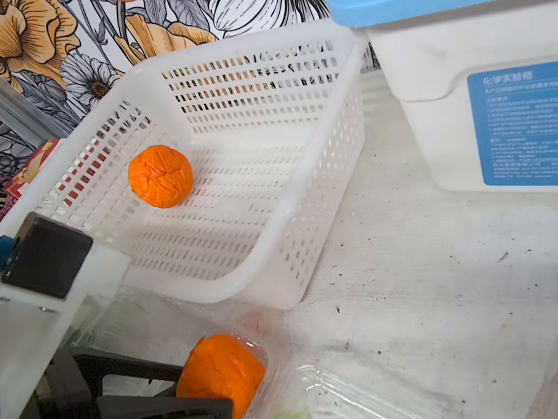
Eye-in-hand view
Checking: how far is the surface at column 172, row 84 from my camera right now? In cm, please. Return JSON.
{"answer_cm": 54.0}
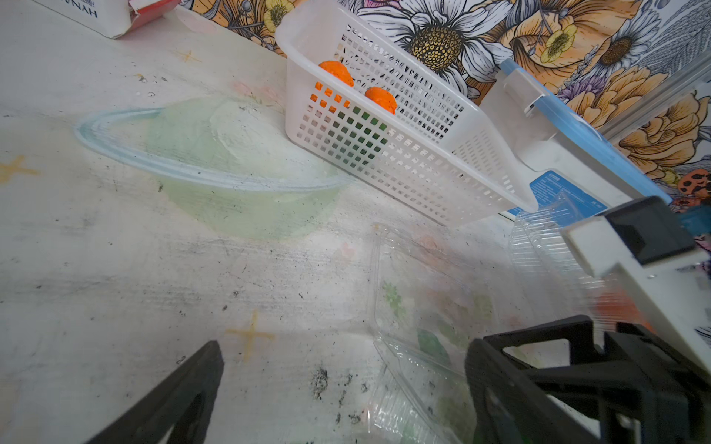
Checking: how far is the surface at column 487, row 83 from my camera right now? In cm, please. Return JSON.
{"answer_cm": 54.3}
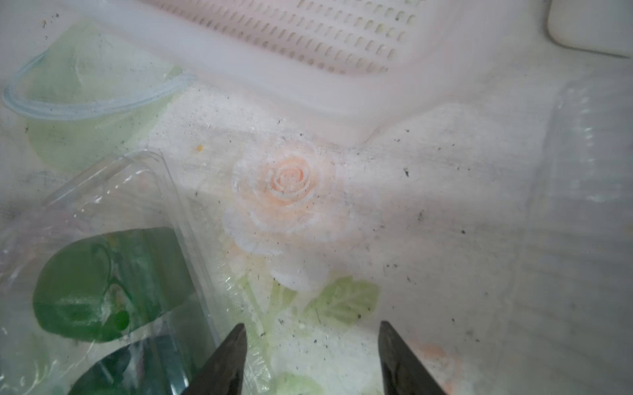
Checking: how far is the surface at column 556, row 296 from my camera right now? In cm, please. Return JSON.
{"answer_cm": 13.2}
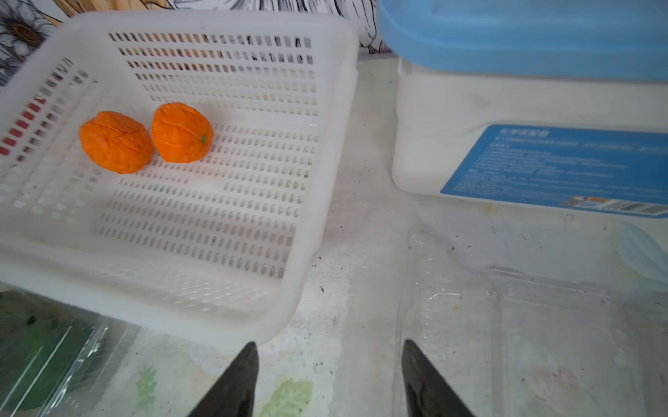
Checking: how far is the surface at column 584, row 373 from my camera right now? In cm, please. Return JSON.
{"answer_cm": 19.2}
